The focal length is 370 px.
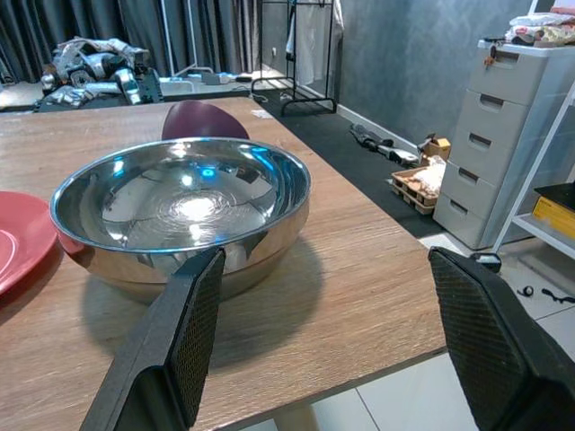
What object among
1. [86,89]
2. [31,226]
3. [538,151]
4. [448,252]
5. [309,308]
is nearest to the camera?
[448,252]

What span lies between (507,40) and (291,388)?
1.349 m

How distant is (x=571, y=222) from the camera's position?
3.696ft

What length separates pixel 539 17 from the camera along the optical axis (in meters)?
1.127

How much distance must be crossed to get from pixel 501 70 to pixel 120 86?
1476 mm

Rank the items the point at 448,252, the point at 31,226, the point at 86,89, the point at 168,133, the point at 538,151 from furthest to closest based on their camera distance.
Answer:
the point at 86,89, the point at 538,151, the point at 168,133, the point at 31,226, the point at 448,252

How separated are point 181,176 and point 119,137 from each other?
29.4 cm

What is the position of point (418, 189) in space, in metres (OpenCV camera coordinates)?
(0.576, -0.090, 1.602)

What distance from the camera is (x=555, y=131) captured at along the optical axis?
3.604 feet

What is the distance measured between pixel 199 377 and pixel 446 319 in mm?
65

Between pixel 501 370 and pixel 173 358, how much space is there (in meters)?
0.063

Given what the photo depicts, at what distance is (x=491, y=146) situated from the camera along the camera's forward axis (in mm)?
1241

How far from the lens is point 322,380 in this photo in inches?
7.48

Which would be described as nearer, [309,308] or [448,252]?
[448,252]

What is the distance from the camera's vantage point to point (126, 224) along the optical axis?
0.253 meters

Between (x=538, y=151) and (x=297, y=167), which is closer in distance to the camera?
(x=297, y=167)

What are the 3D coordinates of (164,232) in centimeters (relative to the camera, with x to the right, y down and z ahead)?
(-8.6, 1.5, 25.5)

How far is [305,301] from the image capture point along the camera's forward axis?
0.241 meters

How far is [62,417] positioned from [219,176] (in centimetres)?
18.5

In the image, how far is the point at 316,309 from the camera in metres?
0.235

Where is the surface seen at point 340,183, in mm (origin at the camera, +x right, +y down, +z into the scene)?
(58, -29, 400)

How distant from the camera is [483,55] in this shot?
1.189 metres
